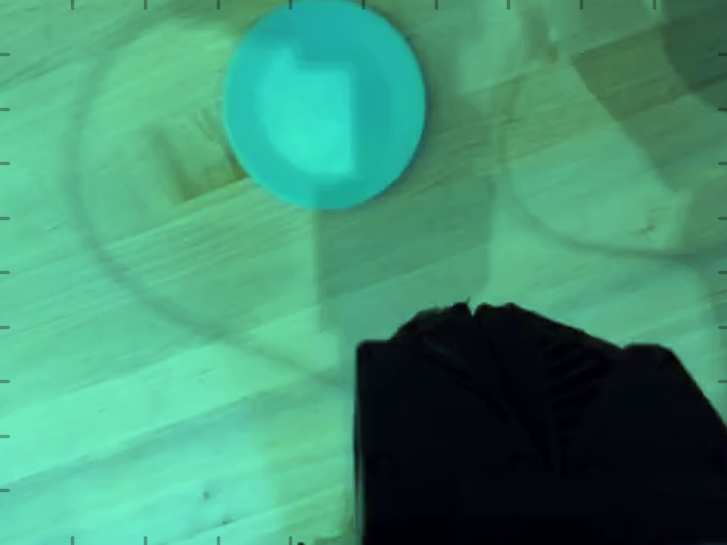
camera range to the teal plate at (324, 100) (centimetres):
32
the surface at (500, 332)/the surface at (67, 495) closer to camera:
surface at (500, 332)
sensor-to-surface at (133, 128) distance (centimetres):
32
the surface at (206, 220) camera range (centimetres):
34
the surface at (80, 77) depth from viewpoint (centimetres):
31
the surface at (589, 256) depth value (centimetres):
38
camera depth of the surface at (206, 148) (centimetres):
33
